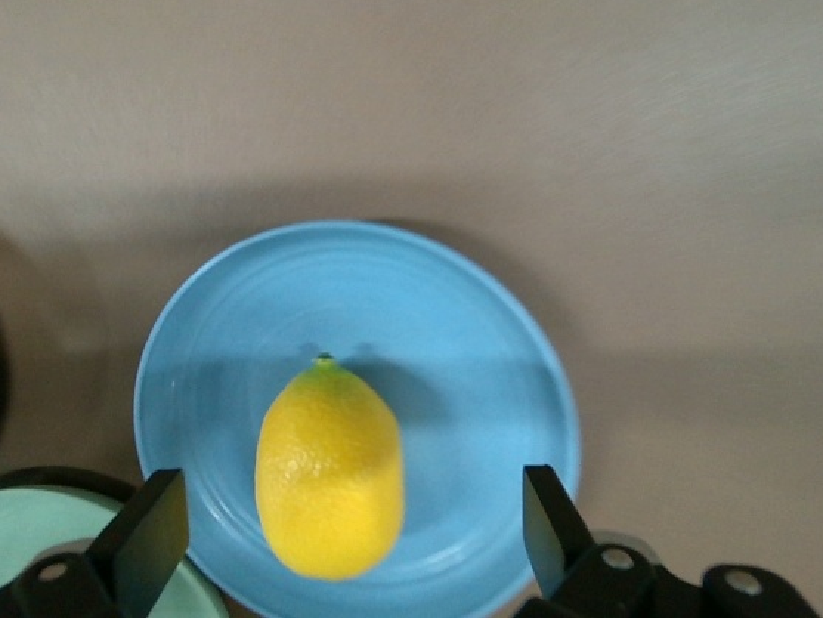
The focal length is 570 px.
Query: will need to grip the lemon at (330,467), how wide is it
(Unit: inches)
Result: ~2.4 inches
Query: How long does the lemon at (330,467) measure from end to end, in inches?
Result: ~3.5 inches
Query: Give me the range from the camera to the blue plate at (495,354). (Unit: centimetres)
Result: ~25.2 centimetres
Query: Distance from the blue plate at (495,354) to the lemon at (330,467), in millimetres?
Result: ~86 millimetres
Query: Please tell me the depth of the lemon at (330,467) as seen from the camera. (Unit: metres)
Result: ~0.219 metres
